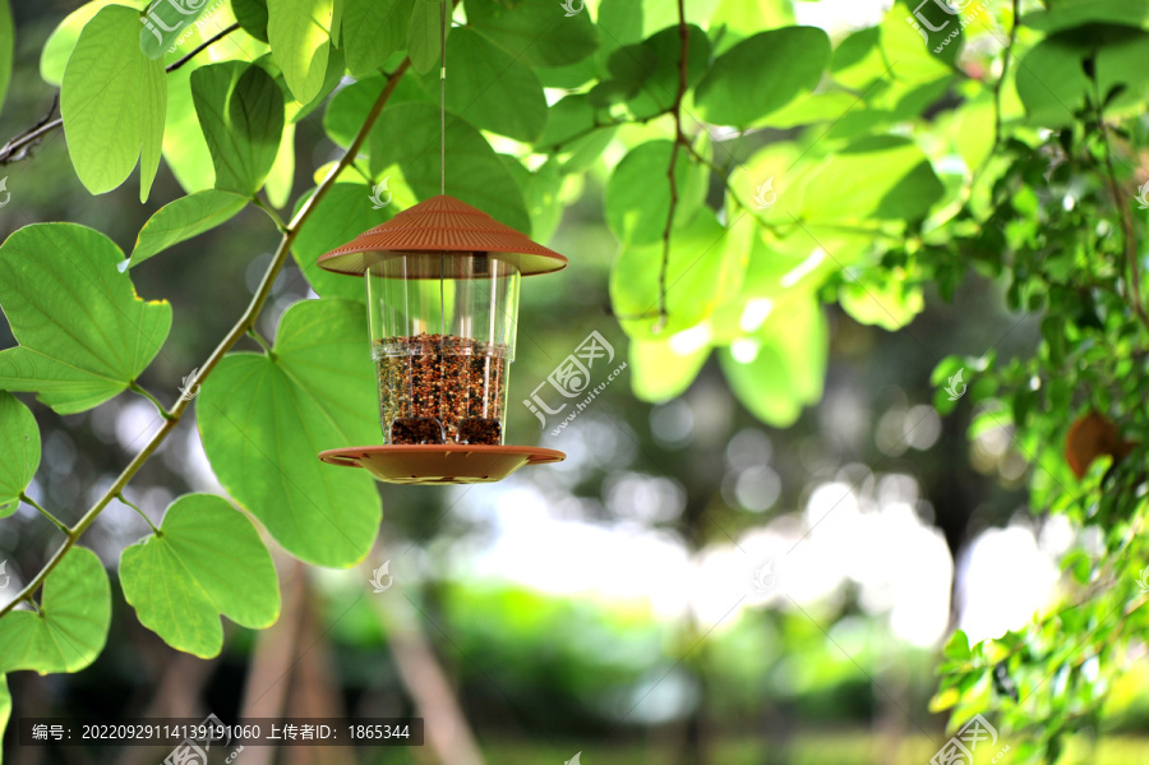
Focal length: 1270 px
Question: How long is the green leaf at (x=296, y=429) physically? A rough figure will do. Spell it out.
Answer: Eight inches

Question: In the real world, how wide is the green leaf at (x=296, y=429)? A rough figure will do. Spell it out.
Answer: Five inches

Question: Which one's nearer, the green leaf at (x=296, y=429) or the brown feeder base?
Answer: The brown feeder base

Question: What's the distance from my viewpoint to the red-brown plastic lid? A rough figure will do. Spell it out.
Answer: Thirty-four inches

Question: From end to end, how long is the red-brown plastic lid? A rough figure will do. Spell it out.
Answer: Seven inches

